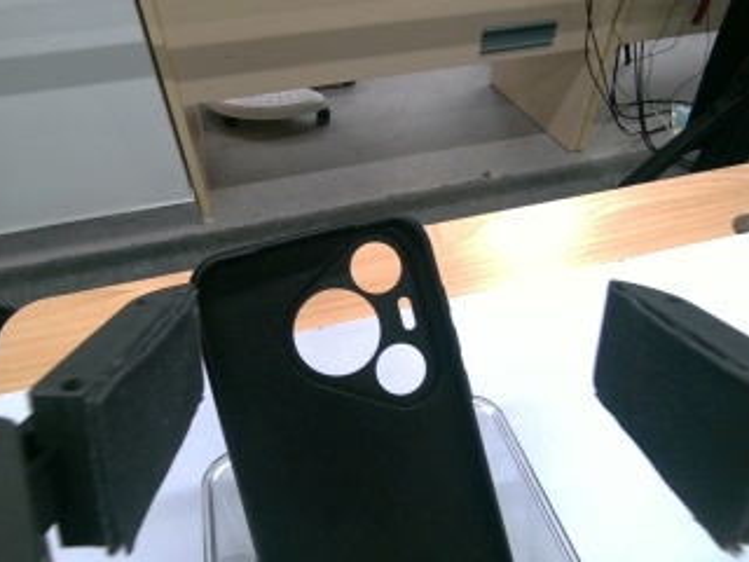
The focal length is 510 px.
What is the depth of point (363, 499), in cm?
16.6
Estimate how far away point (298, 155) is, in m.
1.679
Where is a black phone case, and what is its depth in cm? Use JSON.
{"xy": [359, 457], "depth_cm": 16.6}
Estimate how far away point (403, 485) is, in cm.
16.8
